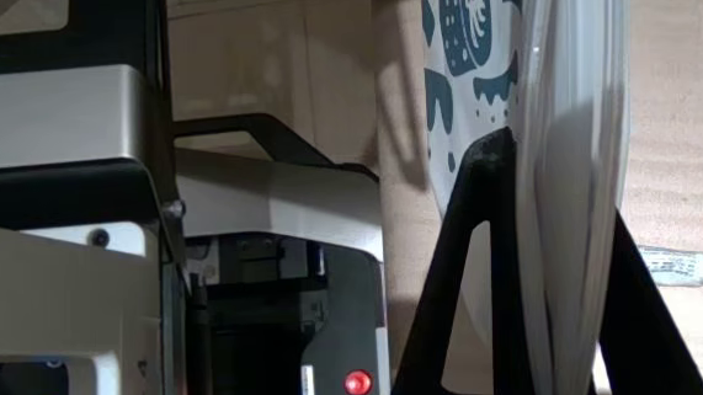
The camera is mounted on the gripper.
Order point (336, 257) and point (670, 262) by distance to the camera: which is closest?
Point (670, 262)
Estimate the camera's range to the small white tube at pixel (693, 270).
About 10.7 in
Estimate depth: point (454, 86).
About 5.7 in
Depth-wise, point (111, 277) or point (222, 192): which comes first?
Point (111, 277)
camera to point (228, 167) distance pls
About 35.1 in
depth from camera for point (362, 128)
About 45.2 in
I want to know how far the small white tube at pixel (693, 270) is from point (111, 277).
About 10.2 in
